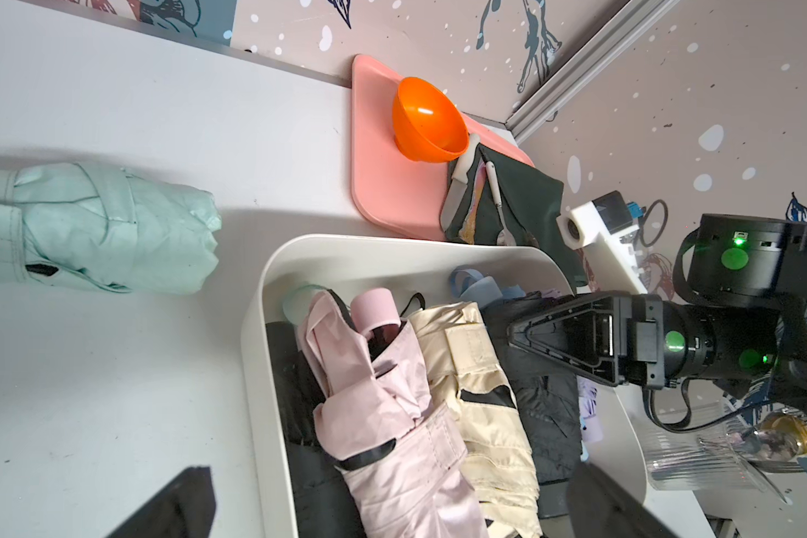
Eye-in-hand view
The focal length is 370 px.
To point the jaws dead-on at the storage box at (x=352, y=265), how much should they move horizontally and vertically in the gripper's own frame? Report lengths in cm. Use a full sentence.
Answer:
The alignment correction needed for the storage box at (x=352, y=265) in the gripper's own frame is 3.3 cm to the left and 5.1 cm down.
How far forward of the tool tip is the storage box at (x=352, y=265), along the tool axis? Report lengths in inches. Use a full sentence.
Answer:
Along the tool axis, the storage box at (x=352, y=265) sits beyond the tool tip by 8.7 in.
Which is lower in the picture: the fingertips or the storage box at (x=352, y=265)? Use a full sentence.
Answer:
In the picture, the fingertips appear lower than the storage box at (x=352, y=265).
